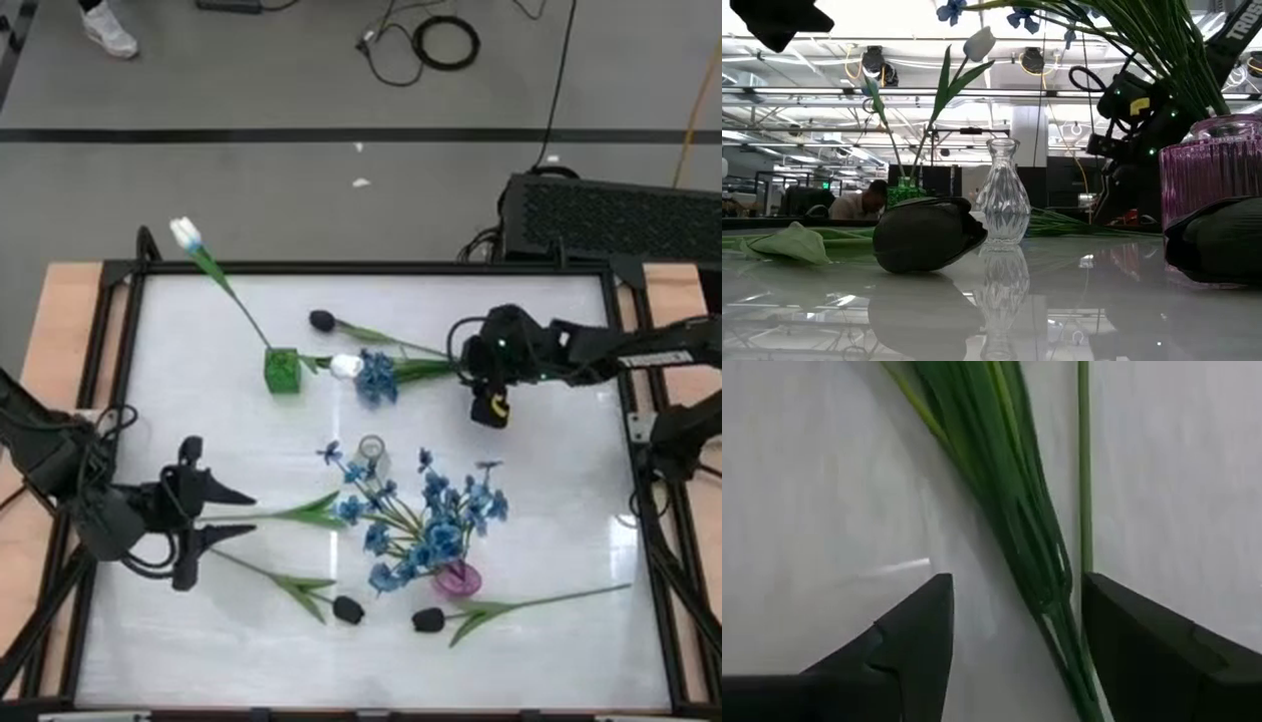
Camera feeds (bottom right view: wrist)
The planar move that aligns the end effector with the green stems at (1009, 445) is 0.001 m to the left and 0.034 m up.
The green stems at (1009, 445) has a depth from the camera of 0.127 m.
